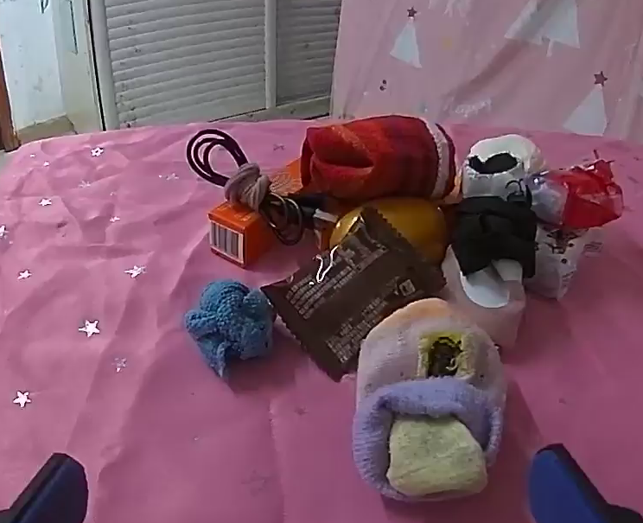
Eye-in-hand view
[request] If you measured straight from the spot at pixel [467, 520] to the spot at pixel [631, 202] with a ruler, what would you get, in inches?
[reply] 12.0 in
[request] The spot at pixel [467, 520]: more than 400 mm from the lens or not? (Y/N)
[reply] N
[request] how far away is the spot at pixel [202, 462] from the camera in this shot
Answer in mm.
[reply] 169 mm
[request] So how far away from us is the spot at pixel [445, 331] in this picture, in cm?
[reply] 17.4 cm
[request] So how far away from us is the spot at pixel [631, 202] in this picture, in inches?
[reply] 14.0 in
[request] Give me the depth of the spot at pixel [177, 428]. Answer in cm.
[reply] 18.0 cm
